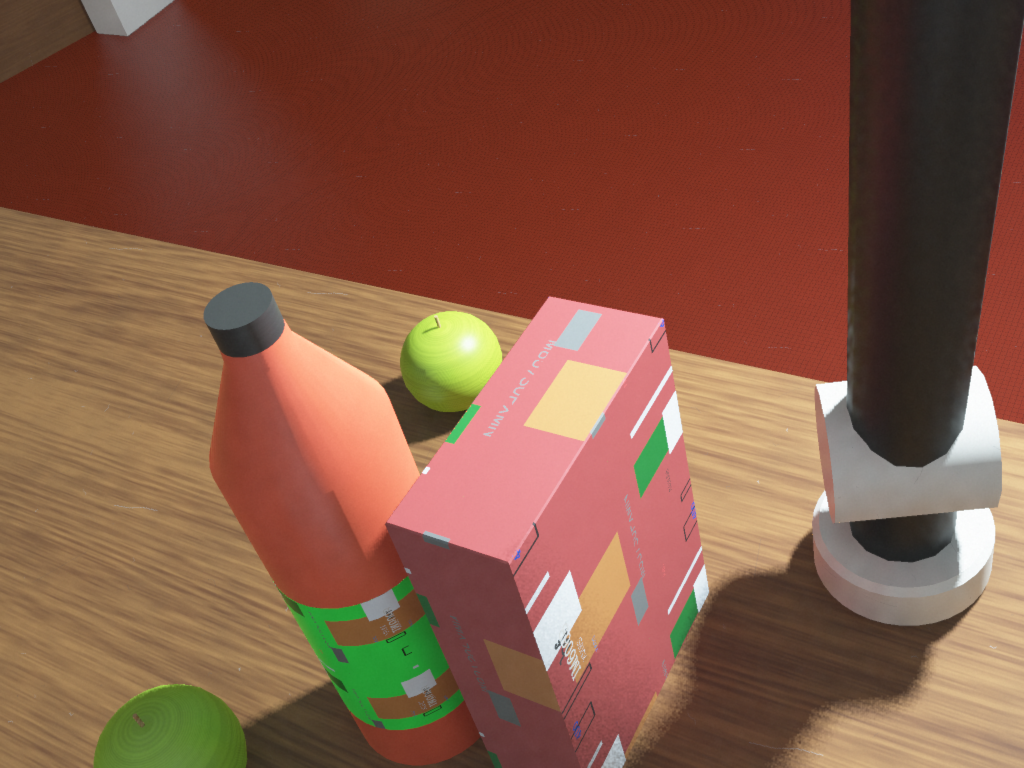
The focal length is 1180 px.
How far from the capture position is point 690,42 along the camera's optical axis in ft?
8.348

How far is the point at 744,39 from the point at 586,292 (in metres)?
0.834

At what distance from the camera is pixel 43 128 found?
2911 millimetres

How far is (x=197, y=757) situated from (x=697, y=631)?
290mm

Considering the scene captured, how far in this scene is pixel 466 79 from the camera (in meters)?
2.637

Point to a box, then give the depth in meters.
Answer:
(561, 540), 0.517 meters

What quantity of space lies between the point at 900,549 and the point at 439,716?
0.270 meters

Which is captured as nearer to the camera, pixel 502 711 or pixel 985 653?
pixel 502 711

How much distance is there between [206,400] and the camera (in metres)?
0.947

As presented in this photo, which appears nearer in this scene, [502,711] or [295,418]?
[295,418]

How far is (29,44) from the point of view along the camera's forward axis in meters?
3.170

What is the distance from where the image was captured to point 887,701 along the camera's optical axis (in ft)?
2.106

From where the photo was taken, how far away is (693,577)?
2.244ft

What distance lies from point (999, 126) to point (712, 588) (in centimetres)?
36.2

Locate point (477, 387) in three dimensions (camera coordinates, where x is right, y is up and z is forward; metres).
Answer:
(-0.024, -0.002, 0.840)

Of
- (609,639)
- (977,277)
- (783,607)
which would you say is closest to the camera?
(977,277)

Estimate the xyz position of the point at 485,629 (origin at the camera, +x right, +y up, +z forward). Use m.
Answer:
(-0.012, -0.111, 0.534)

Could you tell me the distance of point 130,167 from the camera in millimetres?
2677
